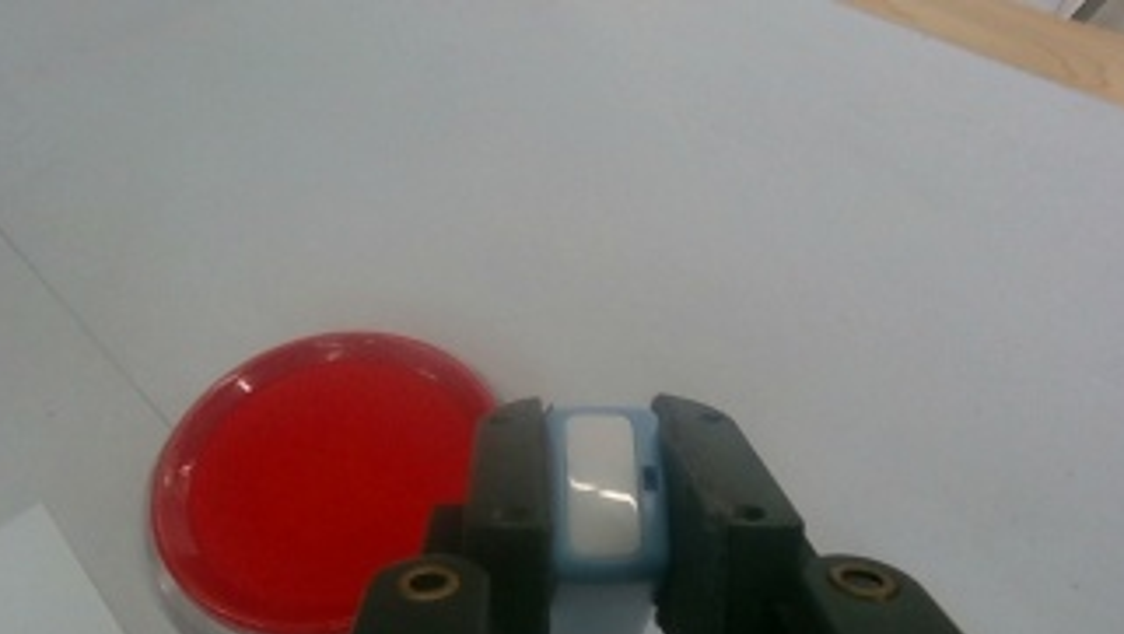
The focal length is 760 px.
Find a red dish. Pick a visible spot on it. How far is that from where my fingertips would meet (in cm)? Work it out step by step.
Where the fingertips would meet: pixel (591, 463), depth ≈ 11.2 cm
Red dish: pixel (313, 464), depth ≈ 16.4 cm
Ahead = object depth - fingertip depth = 16.4 - 11.2 = 5.2 cm
Right of the fingertips ≈ -5.6 cm
Down from the fingertips ≈ 0.3 cm
Distance = √(ahead² + right² + down²) = √(5.2² + (-5.6)² + 0.3²) = 7.6 cm
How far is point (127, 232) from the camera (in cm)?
23.0
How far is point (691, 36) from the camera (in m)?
0.292
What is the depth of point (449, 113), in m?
0.263
